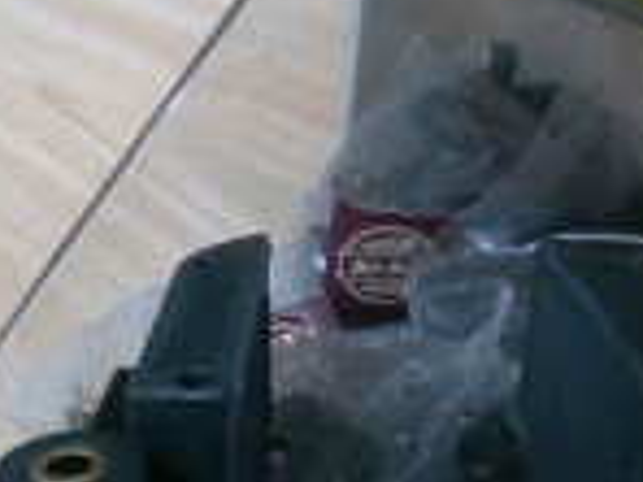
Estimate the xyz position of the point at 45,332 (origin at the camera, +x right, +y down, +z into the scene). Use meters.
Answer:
(-0.072, 0.024, 0.245)

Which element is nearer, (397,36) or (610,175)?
(610,175)

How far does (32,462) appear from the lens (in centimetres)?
7.0

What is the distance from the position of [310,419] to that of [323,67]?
20.7 cm

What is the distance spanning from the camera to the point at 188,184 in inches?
11.03

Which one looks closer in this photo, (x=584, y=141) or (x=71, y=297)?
(x=584, y=141)

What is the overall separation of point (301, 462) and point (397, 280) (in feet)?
0.105

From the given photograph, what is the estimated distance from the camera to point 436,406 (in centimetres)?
11.6

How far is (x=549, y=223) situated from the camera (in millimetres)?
137

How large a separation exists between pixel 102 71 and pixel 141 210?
7.5 cm

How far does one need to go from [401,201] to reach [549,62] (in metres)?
0.041

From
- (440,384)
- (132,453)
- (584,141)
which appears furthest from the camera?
(584,141)

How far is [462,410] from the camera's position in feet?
0.375

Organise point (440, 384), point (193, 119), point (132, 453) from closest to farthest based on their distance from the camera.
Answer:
1. point (132, 453)
2. point (440, 384)
3. point (193, 119)

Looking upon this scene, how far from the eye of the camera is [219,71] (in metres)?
0.320

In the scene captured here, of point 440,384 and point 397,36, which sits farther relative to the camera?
point 397,36

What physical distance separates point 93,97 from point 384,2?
0.576 feet

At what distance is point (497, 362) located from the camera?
0.377ft

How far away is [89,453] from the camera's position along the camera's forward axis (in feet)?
0.235

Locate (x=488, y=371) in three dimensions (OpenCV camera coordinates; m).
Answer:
(0.020, 0.016, 0.114)

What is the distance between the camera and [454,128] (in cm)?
15.0

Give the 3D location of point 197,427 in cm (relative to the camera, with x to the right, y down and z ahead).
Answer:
(-1.0, 1.5, 7.3)

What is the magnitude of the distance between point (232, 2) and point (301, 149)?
0.091 m
